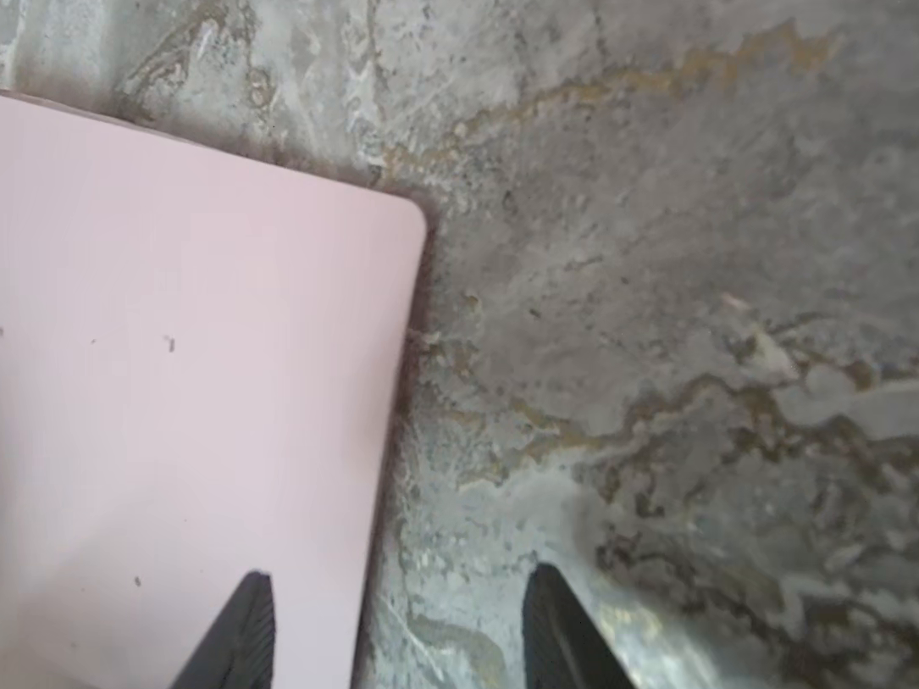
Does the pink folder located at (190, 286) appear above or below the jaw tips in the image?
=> above
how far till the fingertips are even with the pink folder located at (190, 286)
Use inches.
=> around 3.4 inches
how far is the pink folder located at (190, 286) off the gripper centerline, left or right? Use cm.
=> 5.4 centimetres to the left
